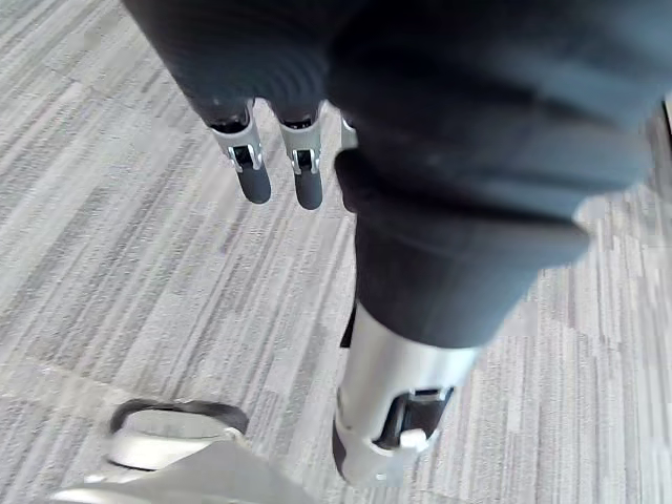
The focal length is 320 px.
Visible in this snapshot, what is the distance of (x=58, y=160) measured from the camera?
0.511 meters

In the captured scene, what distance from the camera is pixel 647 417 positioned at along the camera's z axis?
0.945 metres

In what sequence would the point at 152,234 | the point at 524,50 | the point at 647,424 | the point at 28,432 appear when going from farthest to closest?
the point at 647,424, the point at 152,234, the point at 28,432, the point at 524,50

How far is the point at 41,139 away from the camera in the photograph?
0.511 metres

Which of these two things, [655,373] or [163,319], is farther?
[655,373]

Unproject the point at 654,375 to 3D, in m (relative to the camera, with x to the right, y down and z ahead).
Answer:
(1.002, 0.370, 1.019)

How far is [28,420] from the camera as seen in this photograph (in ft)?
1.349

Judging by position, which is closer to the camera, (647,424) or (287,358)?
(287,358)

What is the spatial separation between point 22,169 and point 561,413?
121.8cm

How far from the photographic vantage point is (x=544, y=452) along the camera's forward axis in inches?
29.50

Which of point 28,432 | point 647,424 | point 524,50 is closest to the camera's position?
point 524,50

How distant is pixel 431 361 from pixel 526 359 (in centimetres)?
88.5

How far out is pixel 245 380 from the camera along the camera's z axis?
1.723 ft

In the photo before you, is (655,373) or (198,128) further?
(655,373)

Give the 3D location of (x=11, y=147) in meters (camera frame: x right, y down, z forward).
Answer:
(-0.524, -0.178, 0.492)

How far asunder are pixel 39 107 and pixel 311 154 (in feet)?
2.082

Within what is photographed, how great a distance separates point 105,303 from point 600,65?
0.599m

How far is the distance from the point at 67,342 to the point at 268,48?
0.575 meters

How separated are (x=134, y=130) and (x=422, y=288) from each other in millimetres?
680

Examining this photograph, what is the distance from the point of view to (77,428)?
42.8cm

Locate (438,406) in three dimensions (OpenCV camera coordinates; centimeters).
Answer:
(2.8, 4.4, 9.6)

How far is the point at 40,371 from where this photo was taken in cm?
43.1

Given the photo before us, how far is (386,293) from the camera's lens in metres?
0.069
